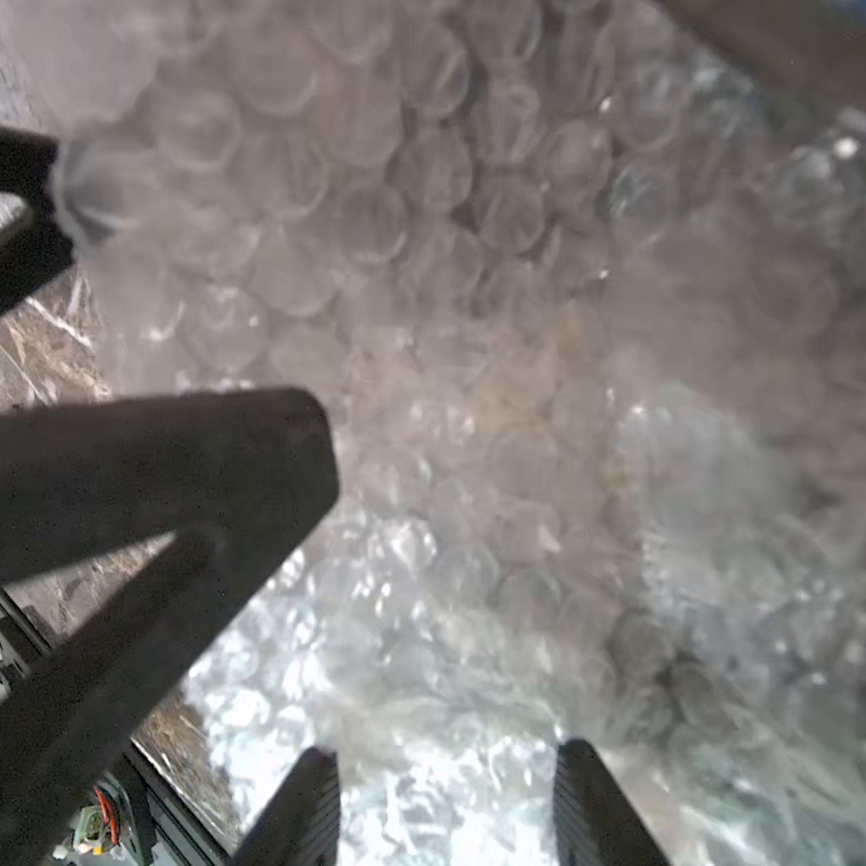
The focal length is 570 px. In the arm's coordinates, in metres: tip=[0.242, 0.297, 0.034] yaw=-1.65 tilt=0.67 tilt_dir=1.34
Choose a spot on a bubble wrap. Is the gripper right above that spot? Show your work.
Bubble wrap: at (801, 427)
Spot straight below the gripper: (521, 690)
Gap right in the image ≈ 0.036 m
Gap up in the image ≈ 0.059 m
Image right, in the arm's axes = (cos(yaw), sin(yaw)) = (cos(-1.65), sin(-1.65)) = (-0.079, -0.997)
Image up, in the arm's axes = (-sin(yaw), cos(yaw)) = (0.997, -0.079)
Move = gap right * image right + gap up * image up = 0.036 * (-0.079, -0.997) + 0.059 * (0.997, -0.079) = (0.056, -0.041) m
Goal = tip + move = (0.242, 0.297) + (0.056, -0.041) = (0.298, 0.256) m
Distance to move = sqrt(0.056^2 + (-0.041)^2) = 0.069 m
Lined up (within 0.02 m)? 0.069 >= 0.02, so no
